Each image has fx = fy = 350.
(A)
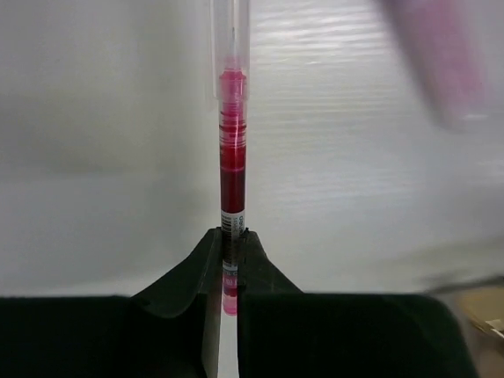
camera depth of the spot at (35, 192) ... 0.178 metres
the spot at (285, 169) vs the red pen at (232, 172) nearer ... The red pen at (232, 172)
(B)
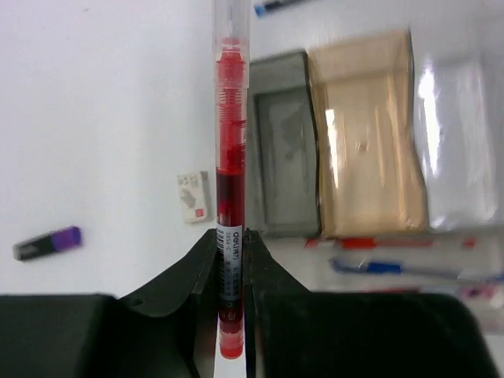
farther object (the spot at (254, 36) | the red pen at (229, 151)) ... The spot at (254, 36)
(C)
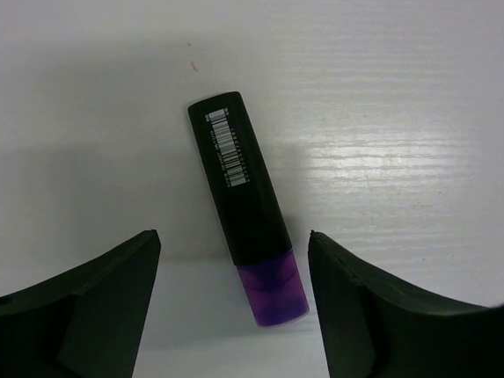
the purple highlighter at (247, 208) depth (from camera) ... 0.147 metres
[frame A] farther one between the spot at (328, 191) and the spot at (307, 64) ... The spot at (328, 191)
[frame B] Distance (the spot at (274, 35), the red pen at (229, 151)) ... 0.313 metres
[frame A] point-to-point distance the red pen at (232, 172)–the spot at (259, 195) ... 0.077 metres
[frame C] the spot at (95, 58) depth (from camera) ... 0.150 metres
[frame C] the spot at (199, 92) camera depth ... 0.152 metres
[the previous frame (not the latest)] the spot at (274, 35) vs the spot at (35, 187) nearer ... The spot at (274, 35)
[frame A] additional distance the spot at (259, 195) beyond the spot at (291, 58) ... 0.027 metres
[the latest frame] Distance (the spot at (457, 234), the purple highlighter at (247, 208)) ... 0.102 metres
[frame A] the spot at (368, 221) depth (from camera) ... 0.222 metres
